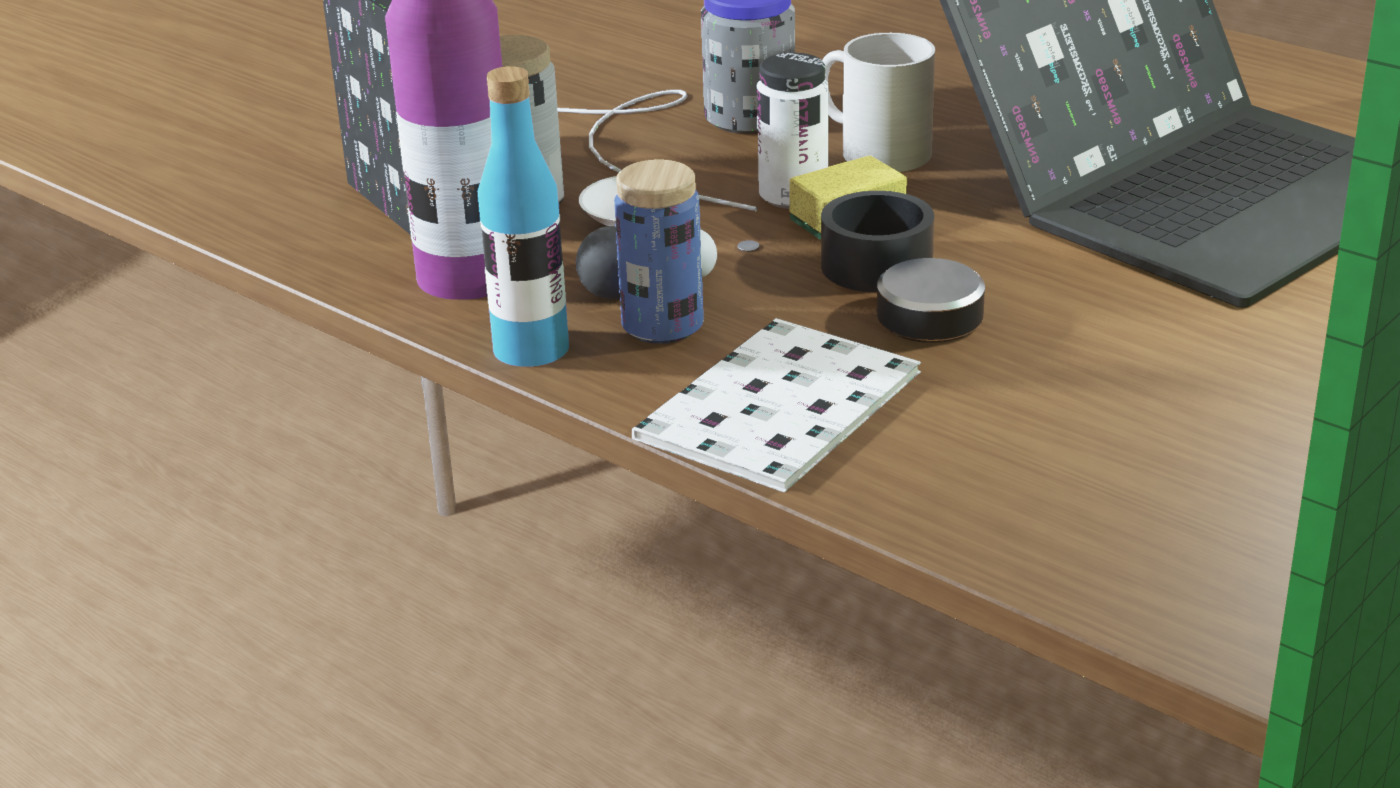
**Which is closer to the camera if you compare the laptop @ (x=1152, y=141) and the book @ (x=777, y=403)?**
The book

**Camera distance of the jar @ (x=790, y=122)? Report lengths in metres.**
Around 1.73 m

**Is the spot at (x=1237, y=43) at less than 2.8 m from the camera? Return a boolean.**
True

**Between the book @ (x=777, y=403) and the jar @ (x=790, y=122), how far is it? Report lengths in metres.**
Around 0.35 m

**What depth does the camera see the spot at (x=632, y=229) at? Report lengths in metres.**
Around 1.53 m

**distance from camera to the spot at (x=1126, y=309)? Report lengths in metres.**
Around 1.60 m

